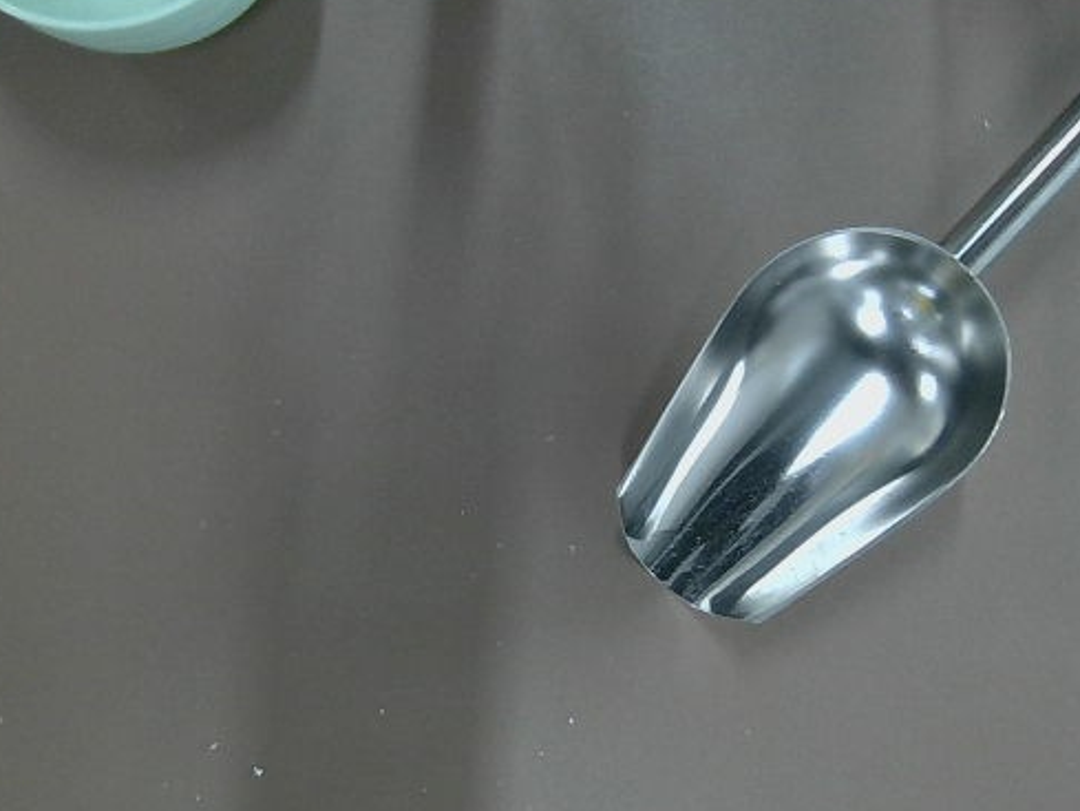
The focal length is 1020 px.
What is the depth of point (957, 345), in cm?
34.8
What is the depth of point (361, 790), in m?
0.381
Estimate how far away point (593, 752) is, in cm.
37.9
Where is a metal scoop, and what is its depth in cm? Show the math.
Location: (840, 398)
Edge pixels: (830, 232), (1003, 406)
Size in pixels = √((1003 − 830)² + (406 − 232)²) = 245 px
Physical size ≈ 8.2 cm
Depth = focal length × physical size / size in pixels = 1020 × 8.2 / 245 = 34.1 cm
